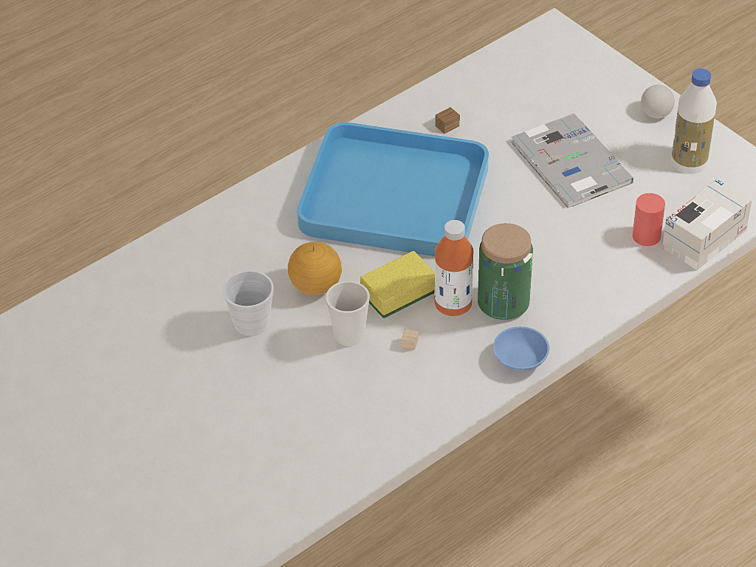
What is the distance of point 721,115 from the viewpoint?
4068mm

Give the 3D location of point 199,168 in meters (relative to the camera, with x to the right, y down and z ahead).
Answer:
(-0.382, -0.246, 3.978)

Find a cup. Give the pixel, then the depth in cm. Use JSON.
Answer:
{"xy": [348, 311], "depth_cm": 274.7}

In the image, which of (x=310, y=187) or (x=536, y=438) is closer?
(x=310, y=187)

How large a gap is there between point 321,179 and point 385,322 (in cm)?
33.4

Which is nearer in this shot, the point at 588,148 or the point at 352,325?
the point at 352,325

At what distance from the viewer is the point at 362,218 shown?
299.9 centimetres

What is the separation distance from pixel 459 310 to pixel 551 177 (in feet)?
1.095

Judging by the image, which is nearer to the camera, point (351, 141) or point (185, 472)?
point (185, 472)

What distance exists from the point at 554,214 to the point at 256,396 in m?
0.598

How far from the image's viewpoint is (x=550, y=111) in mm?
3175

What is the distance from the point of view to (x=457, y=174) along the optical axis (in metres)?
3.066

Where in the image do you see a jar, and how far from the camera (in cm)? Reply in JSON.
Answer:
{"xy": [505, 271], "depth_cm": 276.1}

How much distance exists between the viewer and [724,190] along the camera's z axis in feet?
9.631

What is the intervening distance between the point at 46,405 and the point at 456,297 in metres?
0.635

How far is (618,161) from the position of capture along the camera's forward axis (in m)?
3.071

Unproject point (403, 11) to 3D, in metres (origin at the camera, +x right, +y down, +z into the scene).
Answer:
(0.059, -0.635, 4.337)

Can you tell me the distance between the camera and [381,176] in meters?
3.067

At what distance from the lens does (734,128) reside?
13.251ft
